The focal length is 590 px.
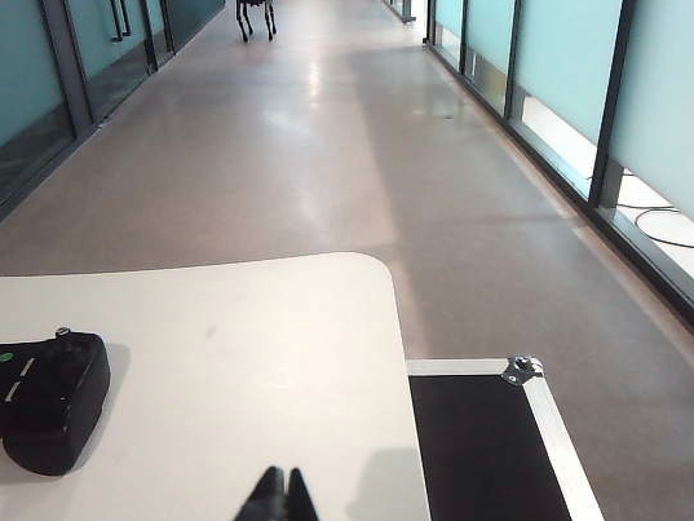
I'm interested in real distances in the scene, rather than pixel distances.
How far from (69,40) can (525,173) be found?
2.445 meters

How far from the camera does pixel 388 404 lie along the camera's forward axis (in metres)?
0.420

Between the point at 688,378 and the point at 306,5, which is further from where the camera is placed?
the point at 306,5

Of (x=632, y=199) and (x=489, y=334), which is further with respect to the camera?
(x=632, y=199)

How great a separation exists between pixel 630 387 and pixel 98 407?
53.03 inches

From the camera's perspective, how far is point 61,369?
1.321ft

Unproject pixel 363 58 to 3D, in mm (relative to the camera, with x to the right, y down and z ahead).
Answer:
(138, -1668, 4834)

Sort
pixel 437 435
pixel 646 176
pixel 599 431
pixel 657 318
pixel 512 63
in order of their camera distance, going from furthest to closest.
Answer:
pixel 512 63 > pixel 646 176 > pixel 657 318 > pixel 599 431 > pixel 437 435

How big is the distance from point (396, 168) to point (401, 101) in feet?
3.757

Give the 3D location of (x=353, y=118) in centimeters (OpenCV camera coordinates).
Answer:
(3.8, -83.7, 344.0)

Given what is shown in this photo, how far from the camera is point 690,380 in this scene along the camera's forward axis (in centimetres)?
145.1

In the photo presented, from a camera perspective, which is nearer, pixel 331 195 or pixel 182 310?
pixel 182 310

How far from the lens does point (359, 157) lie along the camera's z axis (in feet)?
9.445

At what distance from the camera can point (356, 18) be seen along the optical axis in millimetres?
6252

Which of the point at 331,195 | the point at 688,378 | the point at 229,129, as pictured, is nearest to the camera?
the point at 688,378

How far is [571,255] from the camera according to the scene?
198.4 cm

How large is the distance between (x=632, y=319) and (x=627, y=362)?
198 mm

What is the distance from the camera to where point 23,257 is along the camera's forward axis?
2.092 metres

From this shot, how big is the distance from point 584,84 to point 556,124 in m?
0.471

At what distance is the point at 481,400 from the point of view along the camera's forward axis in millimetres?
674

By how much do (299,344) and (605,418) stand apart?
110.9 centimetres

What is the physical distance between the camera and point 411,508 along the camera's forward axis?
1.145ft

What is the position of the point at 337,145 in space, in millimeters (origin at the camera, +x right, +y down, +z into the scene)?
(-47, -599, 3042)
